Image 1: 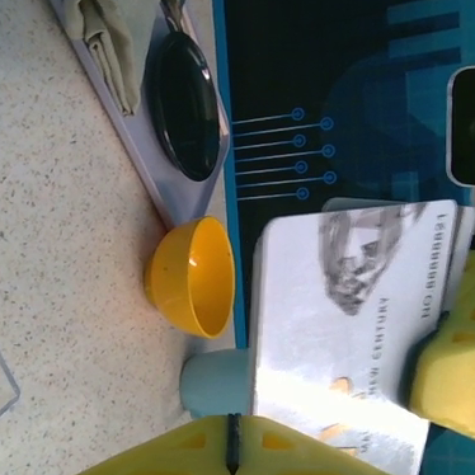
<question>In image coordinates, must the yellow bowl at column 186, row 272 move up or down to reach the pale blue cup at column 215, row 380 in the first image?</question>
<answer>down</answer>
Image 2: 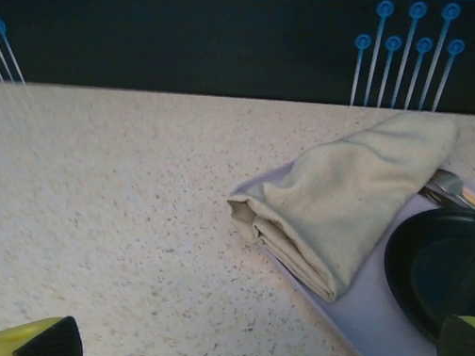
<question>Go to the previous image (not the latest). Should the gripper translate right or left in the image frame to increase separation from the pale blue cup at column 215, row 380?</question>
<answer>right</answer>
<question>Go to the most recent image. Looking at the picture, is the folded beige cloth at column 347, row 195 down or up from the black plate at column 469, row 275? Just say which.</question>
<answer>up</answer>
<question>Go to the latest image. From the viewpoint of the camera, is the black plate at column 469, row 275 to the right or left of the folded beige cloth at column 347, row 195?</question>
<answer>right</answer>
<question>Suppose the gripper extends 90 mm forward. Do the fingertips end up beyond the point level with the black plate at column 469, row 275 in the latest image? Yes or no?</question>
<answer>no</answer>
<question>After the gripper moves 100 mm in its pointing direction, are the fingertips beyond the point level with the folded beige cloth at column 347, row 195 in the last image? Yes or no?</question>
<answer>no</answer>
